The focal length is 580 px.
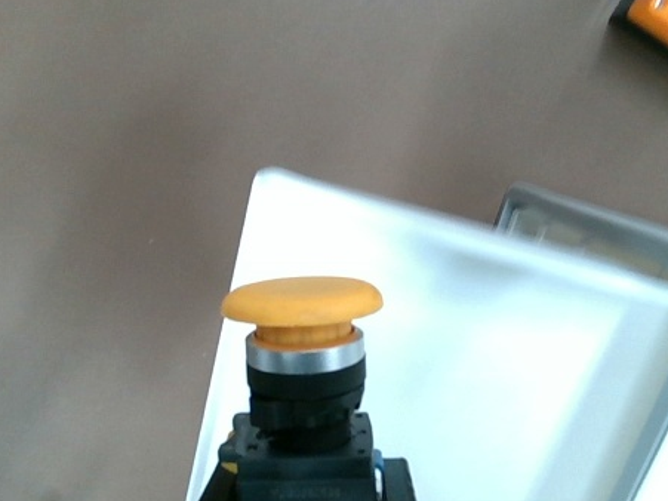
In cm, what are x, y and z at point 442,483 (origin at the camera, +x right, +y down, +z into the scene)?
(5.5, 11.8, 28.2)

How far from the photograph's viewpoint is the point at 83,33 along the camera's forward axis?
0.45 metres

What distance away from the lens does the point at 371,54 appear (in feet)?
1.47

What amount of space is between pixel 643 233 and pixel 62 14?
1.428ft

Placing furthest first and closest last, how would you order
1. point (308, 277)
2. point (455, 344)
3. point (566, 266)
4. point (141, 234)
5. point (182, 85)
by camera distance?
point (141, 234) > point (182, 85) > point (455, 344) > point (566, 266) > point (308, 277)

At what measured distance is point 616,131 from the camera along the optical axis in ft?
1.47

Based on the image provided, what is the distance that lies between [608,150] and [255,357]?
16.02 inches

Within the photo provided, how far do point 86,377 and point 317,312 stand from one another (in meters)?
0.46

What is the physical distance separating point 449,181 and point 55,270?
34.6cm

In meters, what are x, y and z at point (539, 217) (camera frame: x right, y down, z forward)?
(0.152, -0.024, 0.421)

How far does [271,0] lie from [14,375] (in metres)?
0.40

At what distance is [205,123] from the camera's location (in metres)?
0.47

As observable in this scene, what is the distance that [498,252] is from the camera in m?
0.24

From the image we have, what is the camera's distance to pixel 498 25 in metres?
0.44

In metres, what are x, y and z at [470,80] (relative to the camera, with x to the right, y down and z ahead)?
(0.106, -0.131, 0.447)

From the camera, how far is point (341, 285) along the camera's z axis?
15.1 centimetres

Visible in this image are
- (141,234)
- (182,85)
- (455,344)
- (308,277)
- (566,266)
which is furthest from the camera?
(141,234)

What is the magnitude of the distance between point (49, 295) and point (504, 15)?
443 mm

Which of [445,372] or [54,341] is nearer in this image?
[445,372]

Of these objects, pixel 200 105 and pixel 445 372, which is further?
pixel 200 105

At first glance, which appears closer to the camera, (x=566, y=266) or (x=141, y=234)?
(x=566, y=266)

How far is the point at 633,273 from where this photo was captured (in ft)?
0.79

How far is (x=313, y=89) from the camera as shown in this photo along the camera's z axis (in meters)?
0.46
